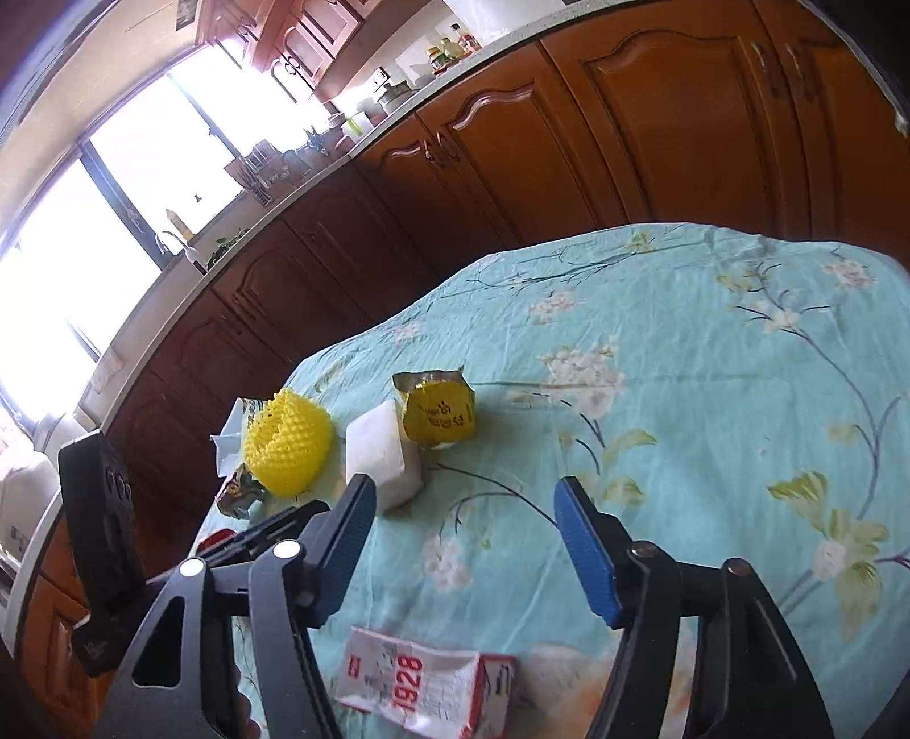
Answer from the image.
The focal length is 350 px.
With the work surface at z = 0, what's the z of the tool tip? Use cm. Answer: 6.5
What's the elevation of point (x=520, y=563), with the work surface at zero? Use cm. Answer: 0.0
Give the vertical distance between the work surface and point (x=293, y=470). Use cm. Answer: 2.7
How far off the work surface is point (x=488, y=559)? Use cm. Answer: 0.0
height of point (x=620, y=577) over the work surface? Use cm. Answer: 7.8
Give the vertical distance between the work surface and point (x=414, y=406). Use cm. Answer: 4.7
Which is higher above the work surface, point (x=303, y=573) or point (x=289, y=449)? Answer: point (x=303, y=573)
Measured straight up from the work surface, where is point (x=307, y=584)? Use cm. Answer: 11.6
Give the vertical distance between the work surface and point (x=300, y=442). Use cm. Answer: 3.6
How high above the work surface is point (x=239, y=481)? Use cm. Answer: 4.0
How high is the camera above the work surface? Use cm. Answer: 16.6
